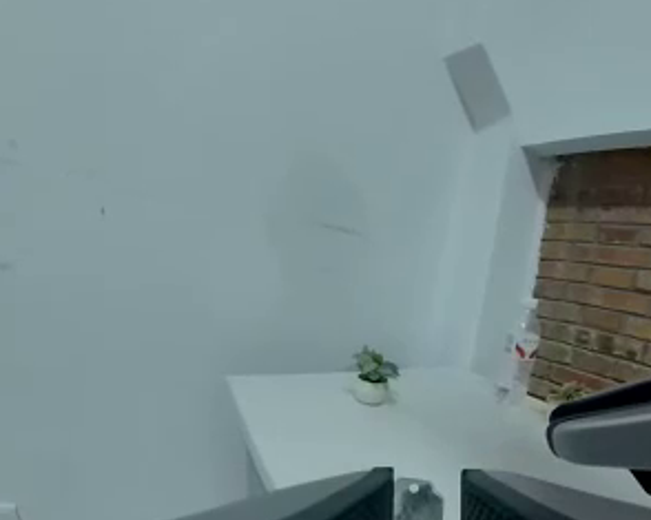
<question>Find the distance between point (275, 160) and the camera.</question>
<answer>Looks like 0.70 metres.</answer>
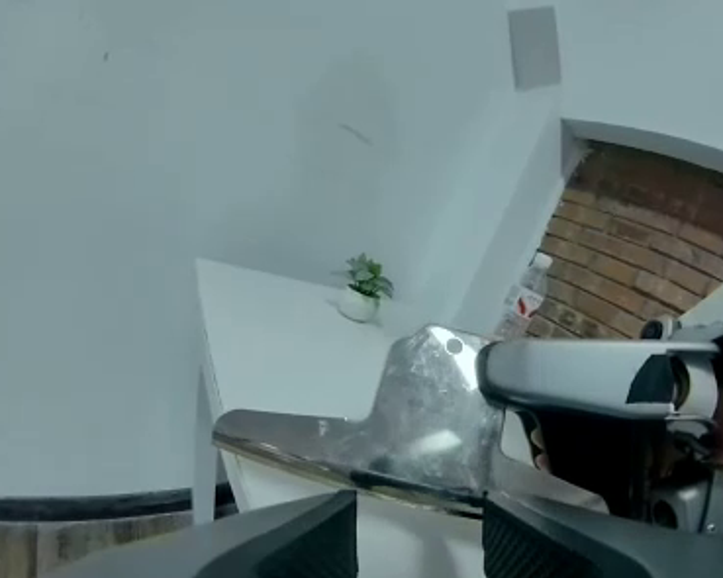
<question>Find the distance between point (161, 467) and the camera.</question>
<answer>Looks like 0.58 metres.</answer>
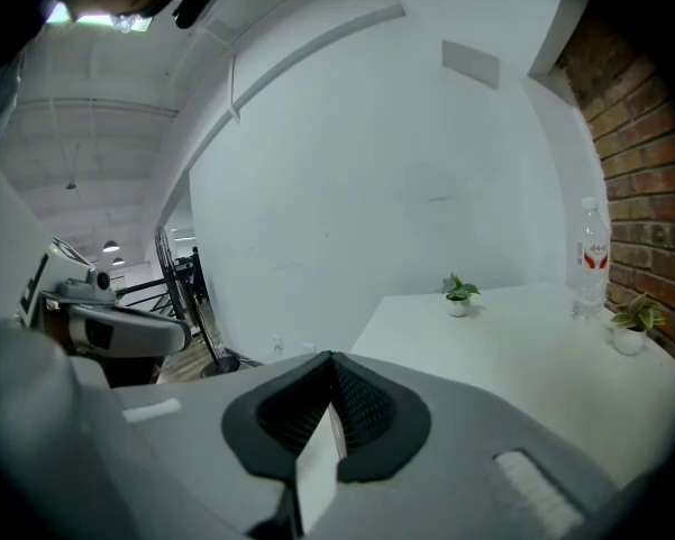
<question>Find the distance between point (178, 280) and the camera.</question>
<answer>Looks like 1.10 metres.</answer>
